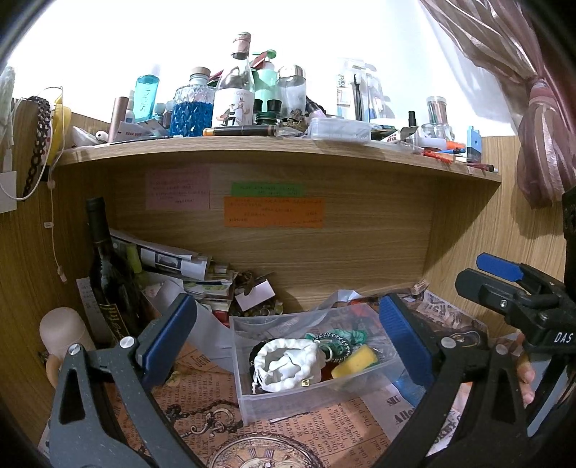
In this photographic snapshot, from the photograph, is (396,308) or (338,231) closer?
(396,308)

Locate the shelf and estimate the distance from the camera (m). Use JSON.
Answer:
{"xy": [273, 143], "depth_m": 0.211}

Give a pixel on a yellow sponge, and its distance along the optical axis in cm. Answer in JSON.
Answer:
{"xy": [355, 360], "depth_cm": 24.8}

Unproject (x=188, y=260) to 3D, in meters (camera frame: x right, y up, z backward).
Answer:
(-0.150, -0.041, -0.311)

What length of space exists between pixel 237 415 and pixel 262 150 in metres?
0.334

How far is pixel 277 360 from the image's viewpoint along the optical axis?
9.55 inches

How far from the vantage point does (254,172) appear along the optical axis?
16.60 inches

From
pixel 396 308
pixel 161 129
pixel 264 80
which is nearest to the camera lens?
pixel 396 308

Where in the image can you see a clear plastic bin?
[248,400]

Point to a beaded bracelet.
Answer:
[332,340]

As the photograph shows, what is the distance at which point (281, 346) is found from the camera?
0.804 feet

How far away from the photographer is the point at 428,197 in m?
0.491

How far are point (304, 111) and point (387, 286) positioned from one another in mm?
469

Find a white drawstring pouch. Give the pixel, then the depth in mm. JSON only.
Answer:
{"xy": [288, 364], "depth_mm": 230}

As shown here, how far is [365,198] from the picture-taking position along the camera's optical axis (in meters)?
0.470

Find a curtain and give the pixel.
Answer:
[540, 119]

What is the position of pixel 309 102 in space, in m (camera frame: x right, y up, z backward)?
(0.036, 0.220, -0.326)

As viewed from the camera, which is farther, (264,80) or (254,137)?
(264,80)

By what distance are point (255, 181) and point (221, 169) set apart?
2.84 inches

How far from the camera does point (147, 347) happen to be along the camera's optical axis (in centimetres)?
6.1

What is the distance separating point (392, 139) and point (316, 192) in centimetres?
22.6

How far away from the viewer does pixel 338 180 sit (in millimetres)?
450

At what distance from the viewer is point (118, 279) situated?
219mm
